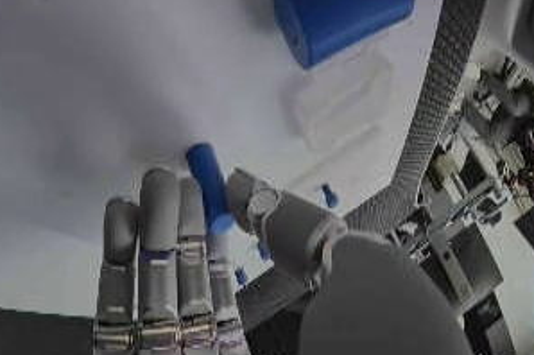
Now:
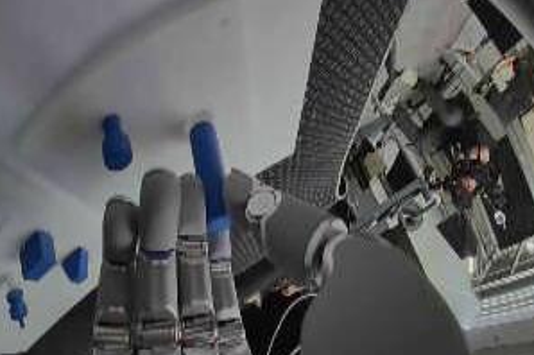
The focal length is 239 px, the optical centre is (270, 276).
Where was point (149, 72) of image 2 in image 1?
[342, 161]
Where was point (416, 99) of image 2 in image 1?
[482, 92]
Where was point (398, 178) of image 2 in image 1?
[471, 176]
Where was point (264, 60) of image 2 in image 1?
[384, 145]
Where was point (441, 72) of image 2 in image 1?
[503, 62]
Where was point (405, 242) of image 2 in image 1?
[479, 242]
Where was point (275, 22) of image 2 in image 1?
[391, 130]
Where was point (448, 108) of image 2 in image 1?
[514, 98]
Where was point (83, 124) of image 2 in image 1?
[311, 183]
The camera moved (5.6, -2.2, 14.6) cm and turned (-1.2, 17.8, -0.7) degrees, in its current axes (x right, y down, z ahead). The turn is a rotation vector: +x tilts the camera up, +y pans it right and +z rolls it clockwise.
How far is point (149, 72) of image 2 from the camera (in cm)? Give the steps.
Match in image 1: (342, 161)
Lens distortion: too large to triangulate
Depth ~ 8.4 cm
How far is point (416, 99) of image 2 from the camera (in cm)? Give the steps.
Match in image 1: (482, 92)
Lens distortion: too large to triangulate
Depth ~ 217.3 cm
